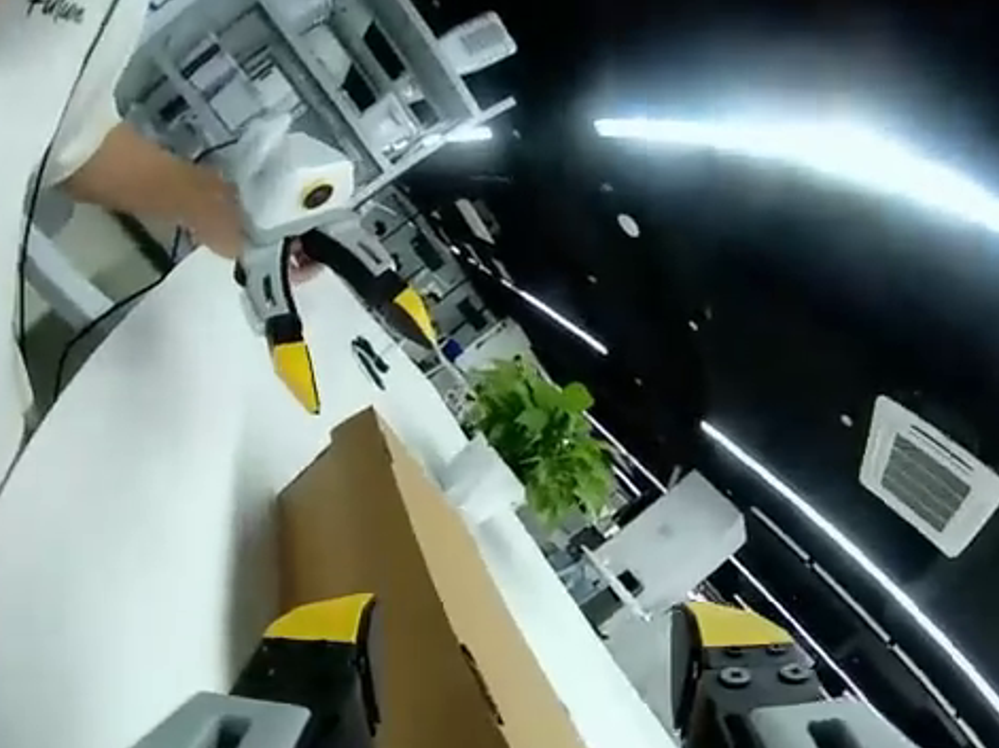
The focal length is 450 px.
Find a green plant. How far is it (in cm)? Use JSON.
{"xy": [531, 418], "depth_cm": 78.4}
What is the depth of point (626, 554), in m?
5.050
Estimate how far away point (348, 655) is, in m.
0.078
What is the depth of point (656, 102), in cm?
204.1
